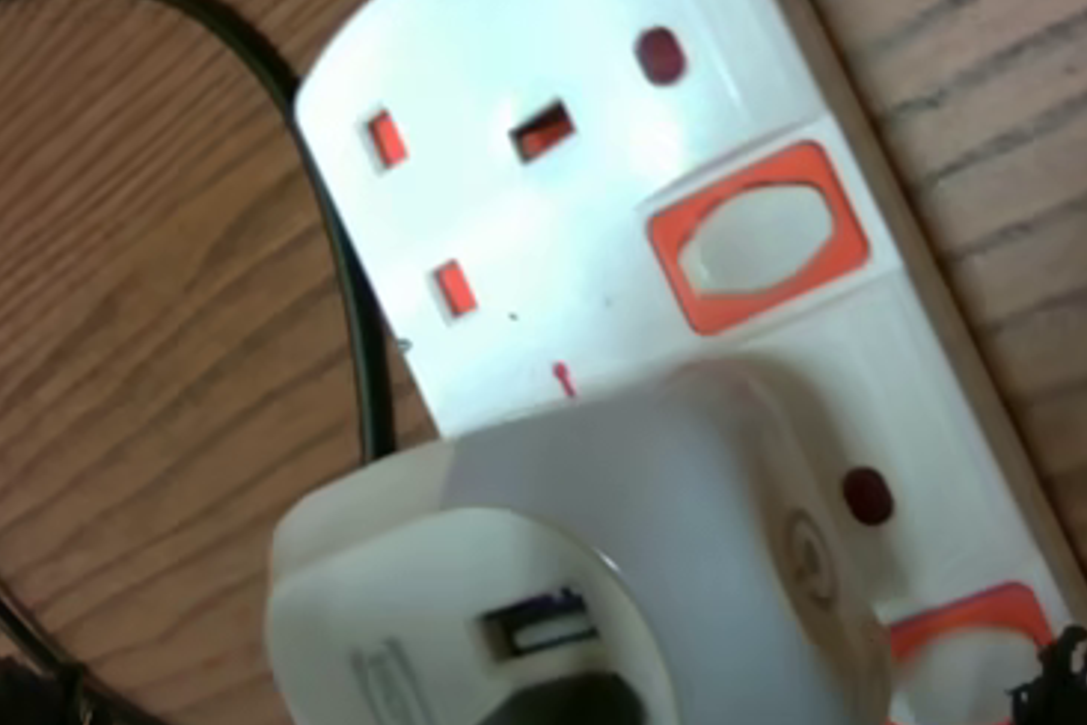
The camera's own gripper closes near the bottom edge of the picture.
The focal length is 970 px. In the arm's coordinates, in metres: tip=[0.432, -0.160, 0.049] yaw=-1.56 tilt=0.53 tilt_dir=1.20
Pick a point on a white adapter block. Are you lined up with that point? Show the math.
White adapter block: at (619, 577)
Going straight down, the gripper lands at: (547, 720)
Error right in the picture: about 0.008 m
Error up in the picture: about 0.018 m
Picture right, in the arm's axes = (cos(yaw), sin(yaw)) = (cos(-1.56), sin(-1.56)) = (0.011, -1.000)
Picture up, in the arm's axes = (-sin(yaw), cos(yaw)) = (1.000, 0.011)
Move = error right * picture right + error up * picture up = 0.008 * (0.011, -1.000) + 0.018 * (1.000, 0.011) = (0.018, -0.008) m
Target = tip + move = (0.432, -0.160) + (0.018, -0.008) = (0.450, -0.168) m
Distance to move = sqrt(0.018^2 + (-0.008)^2) = 0.01970 m
Lined up (within 0.02 m)? 0.01970 < 0.02, so yes
